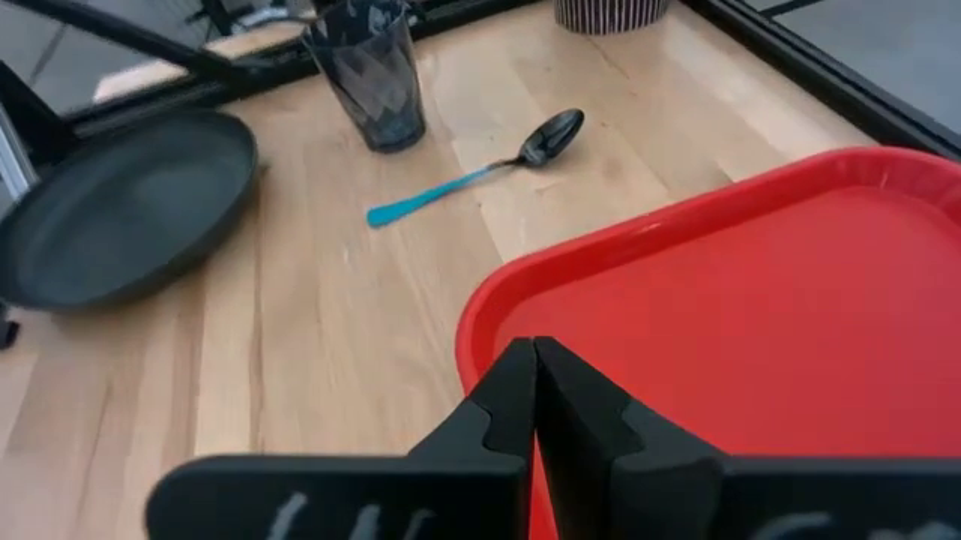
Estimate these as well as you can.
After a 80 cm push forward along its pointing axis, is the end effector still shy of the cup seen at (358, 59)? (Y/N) N
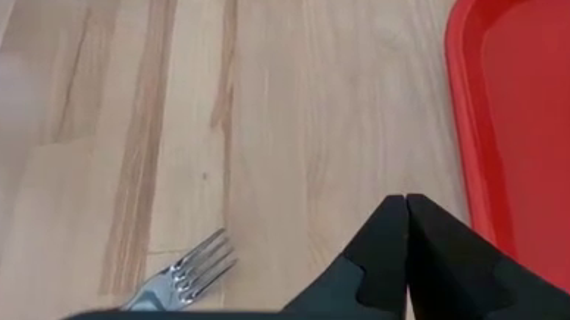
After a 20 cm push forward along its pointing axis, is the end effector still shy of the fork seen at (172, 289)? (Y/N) N
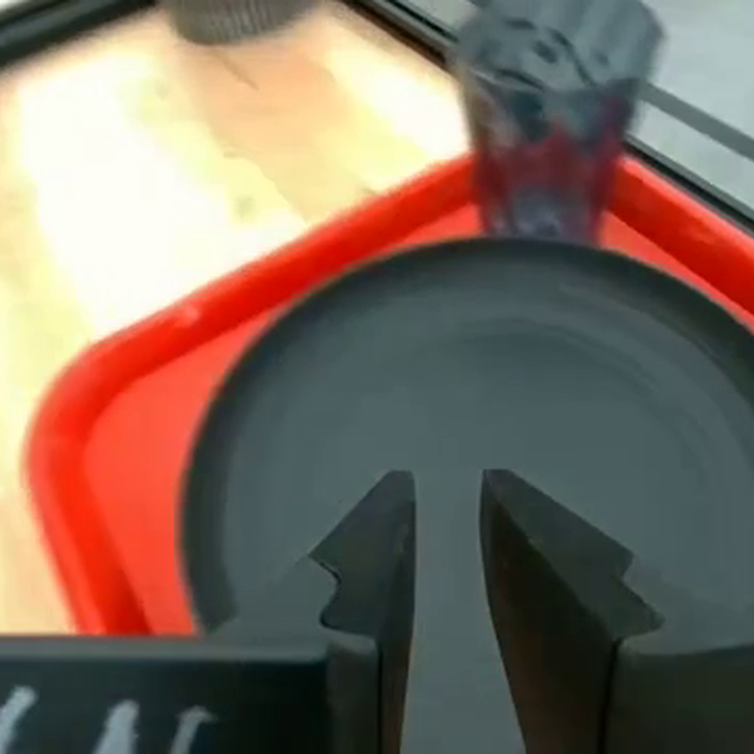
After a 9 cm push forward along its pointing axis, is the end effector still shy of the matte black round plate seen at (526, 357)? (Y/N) Y
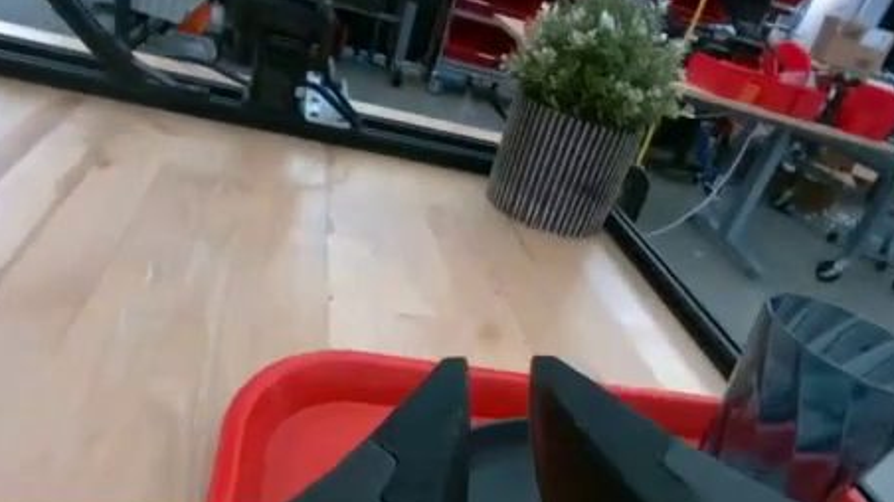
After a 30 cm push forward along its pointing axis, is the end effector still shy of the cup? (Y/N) N
